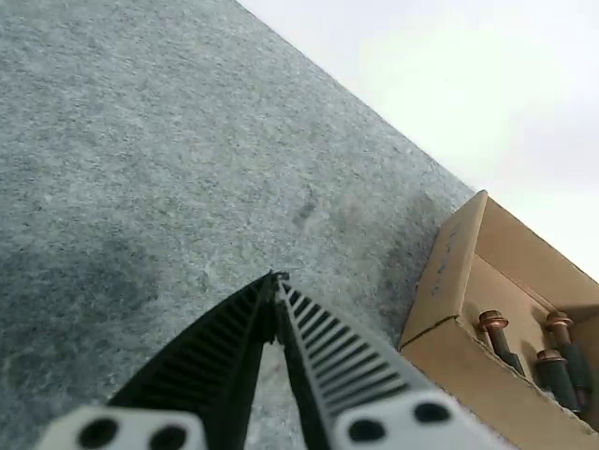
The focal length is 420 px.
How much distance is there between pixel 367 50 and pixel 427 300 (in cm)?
27.8

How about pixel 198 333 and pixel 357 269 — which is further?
pixel 357 269

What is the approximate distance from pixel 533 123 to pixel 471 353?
0.859 feet

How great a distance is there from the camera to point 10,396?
0.156 metres

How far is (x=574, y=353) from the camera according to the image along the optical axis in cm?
31.7

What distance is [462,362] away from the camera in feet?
0.777

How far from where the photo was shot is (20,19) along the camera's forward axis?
289 mm

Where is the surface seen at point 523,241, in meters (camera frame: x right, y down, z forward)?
(0.179, 0.013, 0.341)

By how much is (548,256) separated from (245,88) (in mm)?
287

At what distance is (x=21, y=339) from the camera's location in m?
0.170

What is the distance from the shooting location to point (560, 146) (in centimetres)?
39.3

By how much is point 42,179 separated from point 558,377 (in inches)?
13.57

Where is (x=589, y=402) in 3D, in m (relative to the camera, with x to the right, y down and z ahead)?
(0.204, 0.126, 0.297)

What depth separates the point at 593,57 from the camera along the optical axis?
1.144 feet

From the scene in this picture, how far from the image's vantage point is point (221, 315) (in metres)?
0.109

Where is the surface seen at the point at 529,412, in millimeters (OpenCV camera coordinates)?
(126, 103, 233)

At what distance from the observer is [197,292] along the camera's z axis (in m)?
0.220

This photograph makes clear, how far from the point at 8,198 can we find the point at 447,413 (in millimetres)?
217

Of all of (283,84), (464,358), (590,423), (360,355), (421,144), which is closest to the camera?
(360,355)

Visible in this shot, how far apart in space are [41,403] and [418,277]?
0.245 m

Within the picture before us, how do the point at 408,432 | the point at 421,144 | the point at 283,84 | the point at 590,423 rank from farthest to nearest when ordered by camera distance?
the point at 421,144, the point at 283,84, the point at 590,423, the point at 408,432

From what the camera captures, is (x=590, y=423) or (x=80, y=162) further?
(x=590, y=423)

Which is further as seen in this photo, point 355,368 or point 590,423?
point 590,423
